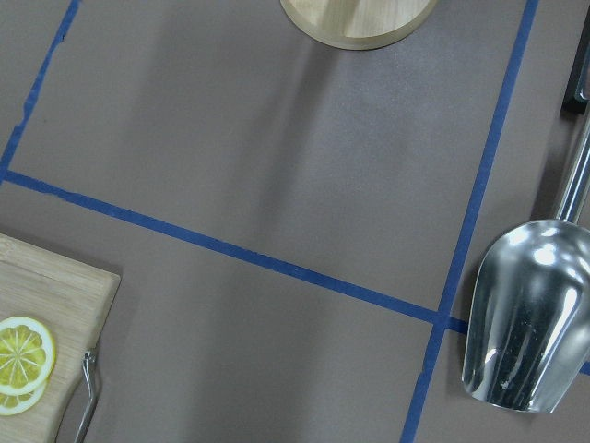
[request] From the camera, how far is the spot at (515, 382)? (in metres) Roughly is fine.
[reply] Roughly 0.31 m.
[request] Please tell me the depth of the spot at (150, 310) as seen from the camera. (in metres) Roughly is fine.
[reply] Estimated at 0.35 m.
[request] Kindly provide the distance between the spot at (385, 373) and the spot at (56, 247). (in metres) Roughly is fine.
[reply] About 0.29 m apart.
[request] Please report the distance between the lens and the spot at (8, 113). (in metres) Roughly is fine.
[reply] I'd say 0.38 m.
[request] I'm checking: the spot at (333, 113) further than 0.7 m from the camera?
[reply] No.
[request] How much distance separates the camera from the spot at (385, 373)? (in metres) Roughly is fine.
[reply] It's roughly 0.34 m from the lens.
